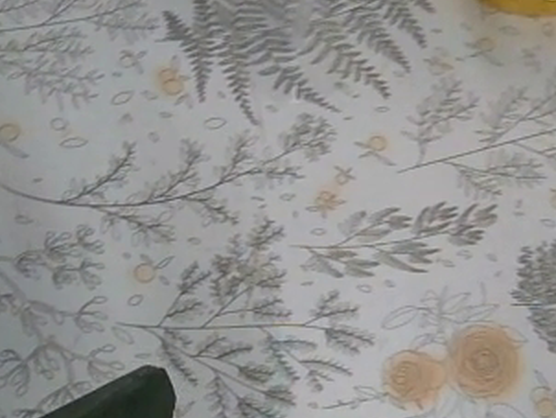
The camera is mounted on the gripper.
The point at (65,255) has a depth from the camera of 35 cm.
The Euclidean distance from the point at (365,214) to the point at (387,76) measures 8 cm.
In camera coordinates, the point at (181,157) has a depth of 37 cm.
The image puts the point at (21,301) at a depth of 34 cm.
From the viewpoint of this photo, the point at (109,113) is 37 cm away.
